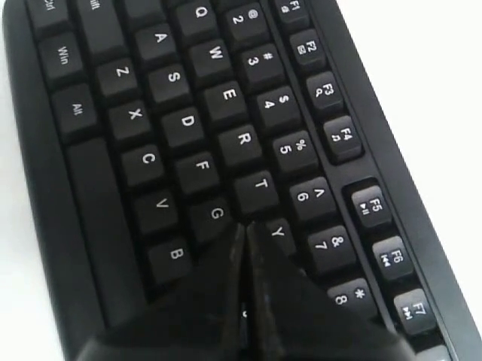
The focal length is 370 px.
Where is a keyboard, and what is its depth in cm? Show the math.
Location: (178, 119)
Edge pixels: (28, 180), (411, 180)
Size in the image = 411 - 28 = 383 px
Physical size ≈ 14.7 cm
Depth = focal length · physical size / size in the image = 370 · 14.7 / 383 = 14.2 cm
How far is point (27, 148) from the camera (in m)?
0.15
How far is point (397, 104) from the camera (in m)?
0.16
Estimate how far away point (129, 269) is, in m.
0.13
